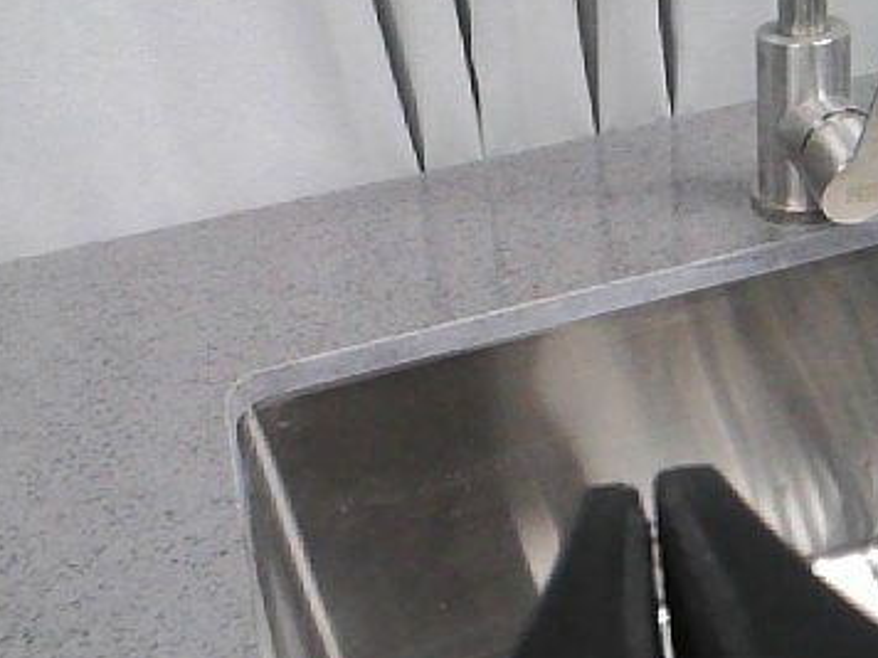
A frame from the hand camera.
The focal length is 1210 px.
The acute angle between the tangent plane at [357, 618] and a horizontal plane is 79°.
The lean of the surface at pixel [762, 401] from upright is 4°.
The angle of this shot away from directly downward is 58°.
